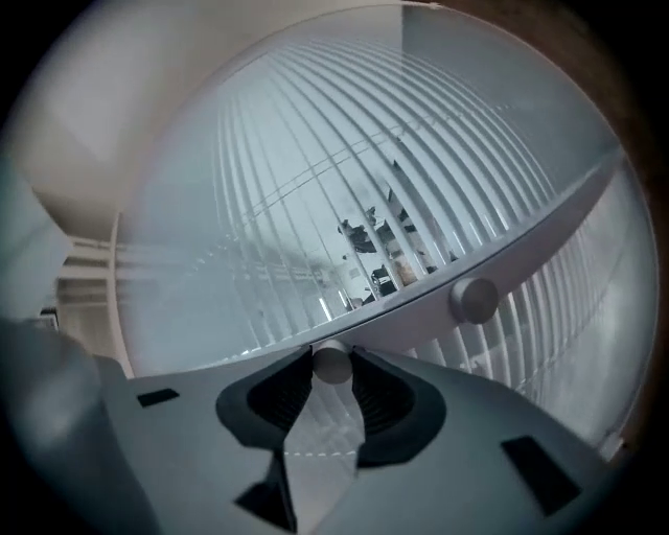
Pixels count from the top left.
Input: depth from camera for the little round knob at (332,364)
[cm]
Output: 10.3 cm
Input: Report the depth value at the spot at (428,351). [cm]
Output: 10.7 cm
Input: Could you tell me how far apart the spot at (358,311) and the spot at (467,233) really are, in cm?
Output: 11.4 cm
